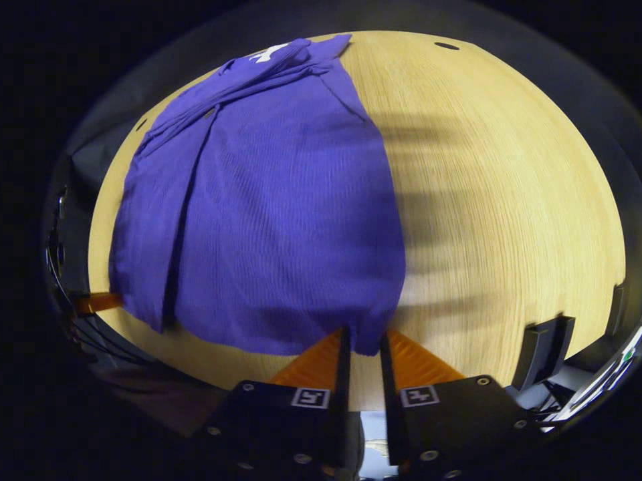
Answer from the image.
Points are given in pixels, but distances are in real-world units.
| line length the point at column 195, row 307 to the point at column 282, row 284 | 9.2 centimetres |
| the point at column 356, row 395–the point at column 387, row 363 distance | 7.0 centimetres |
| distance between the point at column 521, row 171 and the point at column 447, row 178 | 8.4 centimetres |
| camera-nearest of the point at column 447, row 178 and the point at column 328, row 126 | the point at column 447, row 178 |
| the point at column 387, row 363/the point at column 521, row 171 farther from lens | the point at column 521, row 171 |
